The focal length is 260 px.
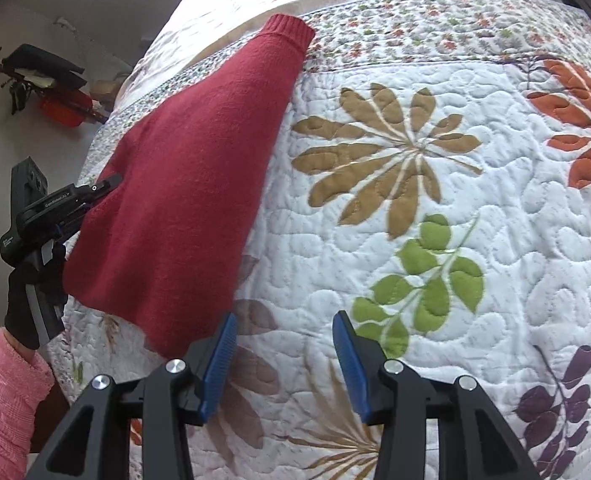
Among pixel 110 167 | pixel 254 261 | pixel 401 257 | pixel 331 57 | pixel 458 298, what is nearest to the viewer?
pixel 458 298

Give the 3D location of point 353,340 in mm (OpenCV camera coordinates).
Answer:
(23, 38, 93)

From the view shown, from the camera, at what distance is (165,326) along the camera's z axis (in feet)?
0.461

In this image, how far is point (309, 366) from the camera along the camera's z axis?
145 millimetres

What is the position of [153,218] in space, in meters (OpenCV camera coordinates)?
(-0.095, -0.016, 0.157)

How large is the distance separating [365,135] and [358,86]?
59mm

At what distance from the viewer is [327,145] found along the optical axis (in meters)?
0.191

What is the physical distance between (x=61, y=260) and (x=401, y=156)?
1.205 feet

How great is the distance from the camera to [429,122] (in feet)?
0.519

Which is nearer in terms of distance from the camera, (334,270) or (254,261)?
(334,270)

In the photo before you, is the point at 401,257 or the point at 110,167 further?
the point at 110,167

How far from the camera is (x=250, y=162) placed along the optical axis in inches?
6.51

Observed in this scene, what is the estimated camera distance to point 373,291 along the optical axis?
14.3cm

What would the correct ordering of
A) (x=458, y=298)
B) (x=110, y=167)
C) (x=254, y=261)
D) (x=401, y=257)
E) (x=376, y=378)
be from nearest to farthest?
(x=376, y=378) → (x=458, y=298) → (x=401, y=257) → (x=254, y=261) → (x=110, y=167)

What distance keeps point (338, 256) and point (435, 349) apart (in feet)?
0.265

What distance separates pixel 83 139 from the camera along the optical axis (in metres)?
1.523

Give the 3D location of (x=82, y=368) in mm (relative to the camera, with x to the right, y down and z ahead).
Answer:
(-348, 204, 277)

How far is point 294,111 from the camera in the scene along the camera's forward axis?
0.718 feet

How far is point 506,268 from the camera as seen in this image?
4.32 inches

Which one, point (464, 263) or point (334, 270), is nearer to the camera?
point (464, 263)

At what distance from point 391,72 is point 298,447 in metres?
0.302

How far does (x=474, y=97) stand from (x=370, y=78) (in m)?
0.093

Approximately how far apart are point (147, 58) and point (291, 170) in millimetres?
829
